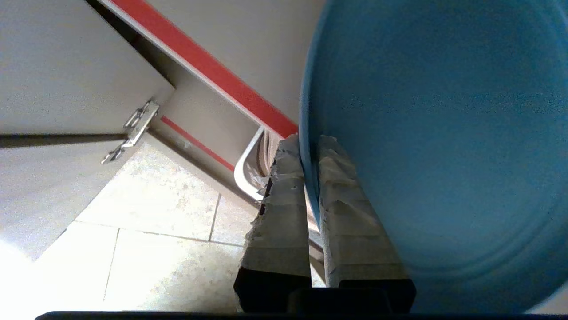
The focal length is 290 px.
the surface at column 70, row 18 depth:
16.0cm
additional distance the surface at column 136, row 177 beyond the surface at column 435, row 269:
39.0cm
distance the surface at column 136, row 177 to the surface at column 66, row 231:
16.8cm
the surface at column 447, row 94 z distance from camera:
18.4cm
